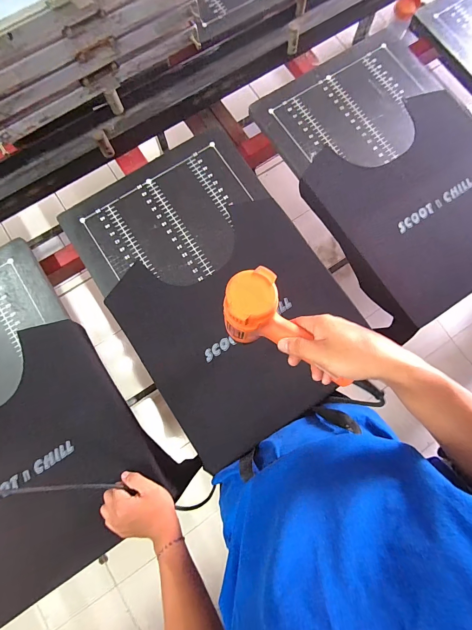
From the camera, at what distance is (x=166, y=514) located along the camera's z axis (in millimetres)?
491

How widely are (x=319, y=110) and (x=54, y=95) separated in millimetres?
553

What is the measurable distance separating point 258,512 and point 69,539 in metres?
0.563

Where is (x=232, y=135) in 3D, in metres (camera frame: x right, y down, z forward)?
(-0.008, -0.480, 0.800)

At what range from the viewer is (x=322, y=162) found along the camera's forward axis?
25.69 inches

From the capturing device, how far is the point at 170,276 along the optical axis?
0.603 metres

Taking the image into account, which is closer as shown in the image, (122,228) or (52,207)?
(122,228)

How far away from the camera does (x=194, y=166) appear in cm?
64.1

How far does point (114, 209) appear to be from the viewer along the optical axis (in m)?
0.628

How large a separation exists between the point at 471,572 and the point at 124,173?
796 mm

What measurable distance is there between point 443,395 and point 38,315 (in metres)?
0.672

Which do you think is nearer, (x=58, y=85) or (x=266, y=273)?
(x=266, y=273)

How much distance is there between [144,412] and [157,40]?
120.7 cm

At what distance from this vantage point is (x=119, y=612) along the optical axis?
4.334 ft

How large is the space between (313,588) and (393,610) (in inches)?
2.39

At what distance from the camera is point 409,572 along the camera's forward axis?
212 mm

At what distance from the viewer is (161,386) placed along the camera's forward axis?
1.870ft

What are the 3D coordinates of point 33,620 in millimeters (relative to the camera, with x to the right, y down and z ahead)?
(-902, 1357, 1331)

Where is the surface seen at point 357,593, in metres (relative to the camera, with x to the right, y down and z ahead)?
(0.089, 0.204, 0.219)

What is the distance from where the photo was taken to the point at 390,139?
26.42 inches

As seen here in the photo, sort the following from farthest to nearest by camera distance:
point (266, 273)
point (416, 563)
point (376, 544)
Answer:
point (266, 273) > point (376, 544) > point (416, 563)

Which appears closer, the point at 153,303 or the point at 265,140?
the point at 153,303

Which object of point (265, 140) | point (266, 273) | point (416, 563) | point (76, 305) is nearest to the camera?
point (416, 563)
